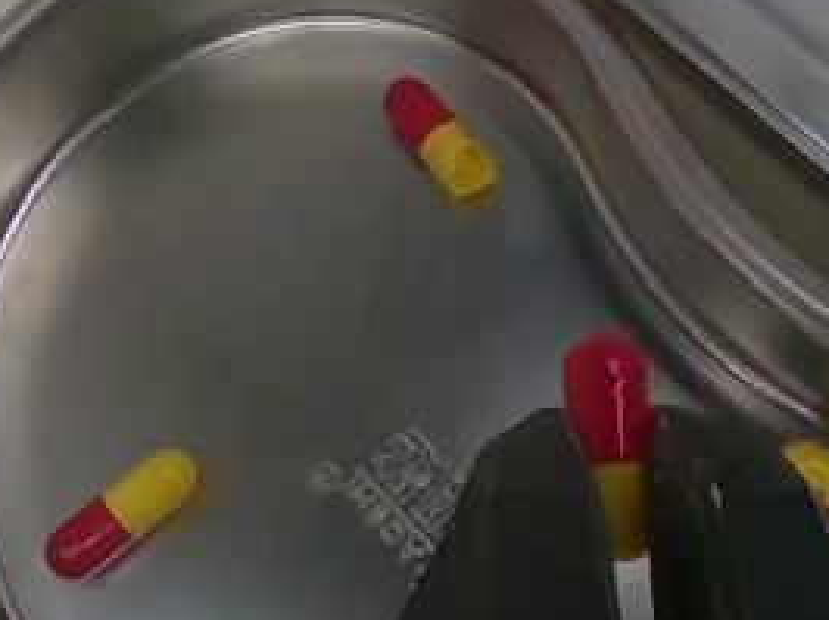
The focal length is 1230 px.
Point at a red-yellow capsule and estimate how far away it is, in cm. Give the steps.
Pixel: (101, 534)
Endpoints: (52, 569), (192, 460)
Apparent size = √((192 - 52)² + (569 - 460)²) = 177 px
Real size ≈ 2.3 cm
Depth = focal length × real size / apparent size = 1230 × 2.3 / 177 = 16.0 cm
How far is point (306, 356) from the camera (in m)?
0.17
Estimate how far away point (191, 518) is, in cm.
16.5
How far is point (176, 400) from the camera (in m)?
0.17
